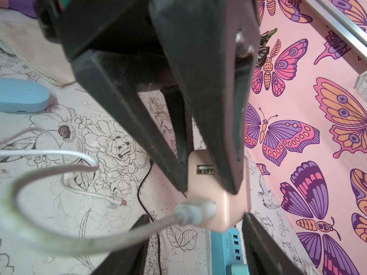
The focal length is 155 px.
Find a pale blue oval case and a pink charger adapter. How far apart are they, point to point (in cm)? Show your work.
Pale blue oval case: at (15, 95), depth ≈ 20.1 cm
Pink charger adapter: at (217, 190), depth ≈ 8.1 cm
Difference across the image ≈ 25.8 cm
Depth difference = 20.1 - 8.1 = 12.0 cm
Distance = √(difference across the image² + depth difference²) = √(25.8² + 12.0²) = 28.5 cm
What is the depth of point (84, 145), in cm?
24.4
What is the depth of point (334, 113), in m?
0.439
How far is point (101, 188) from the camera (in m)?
0.228
